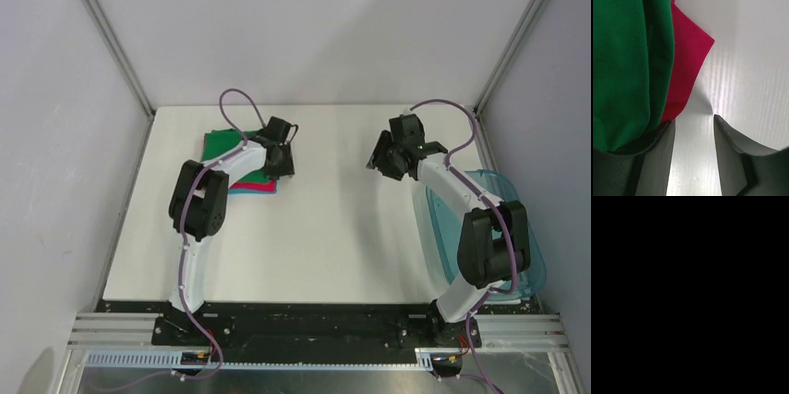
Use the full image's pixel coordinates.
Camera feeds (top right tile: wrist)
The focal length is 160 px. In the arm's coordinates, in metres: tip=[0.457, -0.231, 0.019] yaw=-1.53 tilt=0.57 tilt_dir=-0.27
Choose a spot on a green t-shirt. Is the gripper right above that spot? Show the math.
Green t-shirt: pixel (605, 61)
Going straight down, the gripper lands at: (693, 114)
Gap right in the image ≈ -0.065 m
Gap up in the image ≈ 0.053 m
Image right, in the arm's axes = (cos(yaw), sin(yaw)) = (cos(-1.53), sin(-1.53)) = (0.041, -0.999)
Image up, in the arm's axes = (-sin(yaw), cos(yaw)) = (0.999, 0.041)
Move = gap right × image right + gap up × image up = -0.065 × (0.041, -0.999) + 0.053 × (0.999, 0.041) = (0.050, 0.067) m
Goal = tip + move = (0.457, -0.231) + (0.050, 0.067) = (0.507, -0.164) m
Length of the move = √(0.050² + 0.067²) = 0.084 m
Lined up (within 0.02 m)? 0.084 ≥ 0.02, so no
